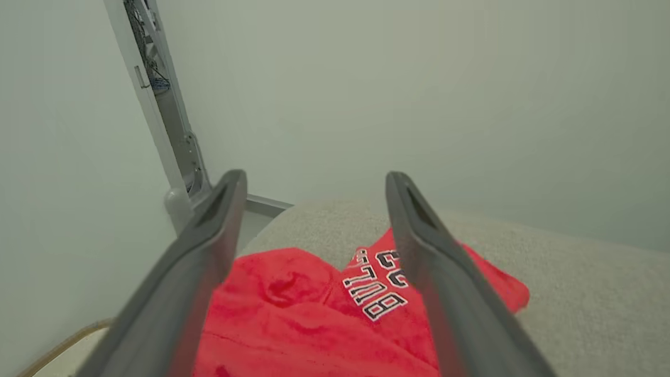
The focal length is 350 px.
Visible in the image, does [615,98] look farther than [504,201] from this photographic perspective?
No

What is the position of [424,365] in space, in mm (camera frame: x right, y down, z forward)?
(48, 96, 198)

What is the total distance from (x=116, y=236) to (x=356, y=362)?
48.1 centimetres

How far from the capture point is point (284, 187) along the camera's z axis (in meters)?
0.800

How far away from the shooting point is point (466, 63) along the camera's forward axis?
51.0 centimetres

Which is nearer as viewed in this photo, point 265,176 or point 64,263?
point 64,263

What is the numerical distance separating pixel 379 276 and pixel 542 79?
40.4 centimetres

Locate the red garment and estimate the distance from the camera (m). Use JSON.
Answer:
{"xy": [302, 345], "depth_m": 0.201}

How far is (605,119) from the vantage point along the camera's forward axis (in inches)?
19.19

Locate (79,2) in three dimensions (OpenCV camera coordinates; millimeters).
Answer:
(-322, -234, 383)

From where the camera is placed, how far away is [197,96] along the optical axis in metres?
0.744

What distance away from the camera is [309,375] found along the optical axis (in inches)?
6.97

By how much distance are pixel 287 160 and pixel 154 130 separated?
287mm

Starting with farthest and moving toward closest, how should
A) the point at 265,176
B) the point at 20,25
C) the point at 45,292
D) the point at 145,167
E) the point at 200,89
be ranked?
the point at 265,176 → the point at 200,89 → the point at 145,167 → the point at 45,292 → the point at 20,25

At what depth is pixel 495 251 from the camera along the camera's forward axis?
30.7 centimetres

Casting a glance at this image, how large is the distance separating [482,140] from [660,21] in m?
0.247

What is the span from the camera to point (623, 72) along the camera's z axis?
0.449 meters

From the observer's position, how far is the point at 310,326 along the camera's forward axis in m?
0.217
